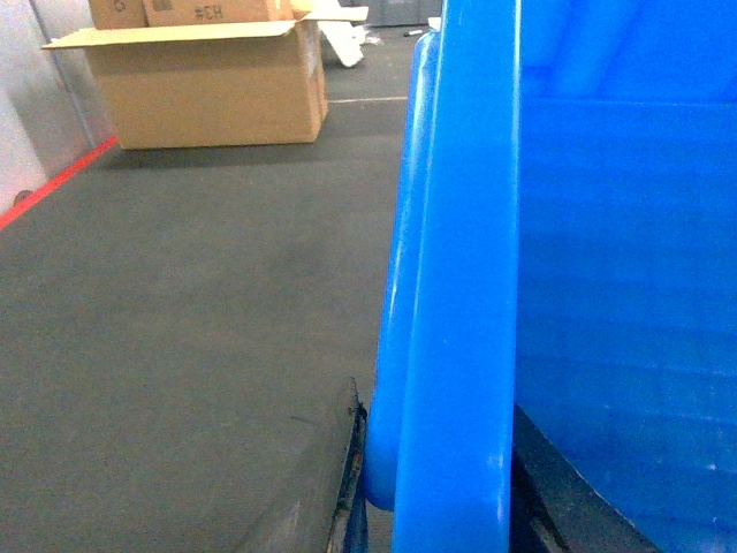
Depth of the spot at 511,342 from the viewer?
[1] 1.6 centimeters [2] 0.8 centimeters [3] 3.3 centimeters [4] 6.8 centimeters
[4]

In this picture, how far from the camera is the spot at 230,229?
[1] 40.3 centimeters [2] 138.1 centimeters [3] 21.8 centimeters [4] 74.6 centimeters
[4]

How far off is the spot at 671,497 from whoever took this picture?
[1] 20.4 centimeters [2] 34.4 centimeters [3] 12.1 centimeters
[1]

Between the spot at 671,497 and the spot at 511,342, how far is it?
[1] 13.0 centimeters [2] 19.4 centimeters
[2]

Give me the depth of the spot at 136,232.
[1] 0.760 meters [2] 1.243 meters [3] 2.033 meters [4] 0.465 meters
[1]

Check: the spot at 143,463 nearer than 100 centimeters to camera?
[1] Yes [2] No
[1]

